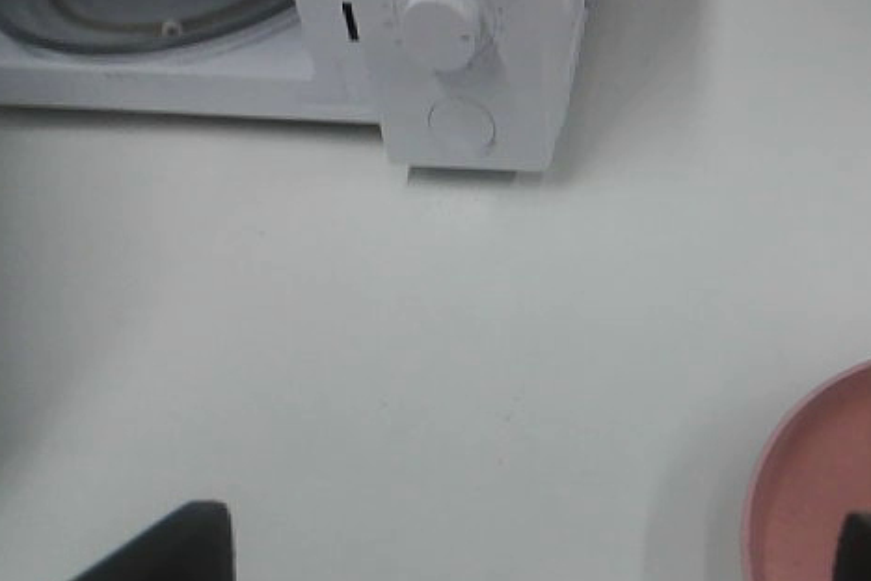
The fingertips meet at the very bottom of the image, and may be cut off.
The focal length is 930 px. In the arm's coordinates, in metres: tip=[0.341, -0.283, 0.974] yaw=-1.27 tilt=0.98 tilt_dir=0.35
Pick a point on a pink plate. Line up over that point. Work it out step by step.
Pink plate: at (847, 449)
Where the gripper would land: below the image
Error right in the image ≈ 0.115 m
Error up in the image ≈ 0.133 m
Image right, in the arm's axes = (cos(yaw), sin(yaw)) = (cos(-1.27), sin(-1.27)) = (0.296, -0.955)
Image up, in the arm's axes = (-sin(yaw), cos(yaw)) = (0.955, 0.296)
Move = error right * image right + error up * image up = 0.115 * (0.296, -0.955) + 0.133 * (0.955, 0.296) = (0.161, -0.070) m
Goal = tip + move = (0.341, -0.283) + (0.161, -0.070) = (0.502, -0.353) m
Distance to move = sqrt(0.161^2 + (-0.070)^2) = 0.176 m
Lined up to begin with (within 0.02 m)? 0.176 >= 0.02, so no
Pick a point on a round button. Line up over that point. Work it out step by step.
Round button: at (442, 25)
Where the gripper would land: below the image
Error right in the image ≈ -0.051 m
Error up in the image ≈ 0.318 m
Image right, in the arm's axes = (cos(yaw), sin(yaw)) = (cos(-1.27), sin(-1.27)) = (0.296, -0.955)
Image up, in the arm's axes = (-sin(yaw), cos(yaw)) = (0.955, 0.296)
Move = error right * image right + error up * image up = -0.051 * (0.296, -0.955) + 0.318 * (0.955, 0.296) = (0.289, 0.143) m
Goal = tip + move = (0.341, -0.283) + (0.289, 0.143) = (0.630, -0.140) m
Distance to move = sqrt(0.289^2 + 0.143^2) = 0.322 m
Lined up to begin with (within 0.02 m)? 0.322 >= 0.02, so no
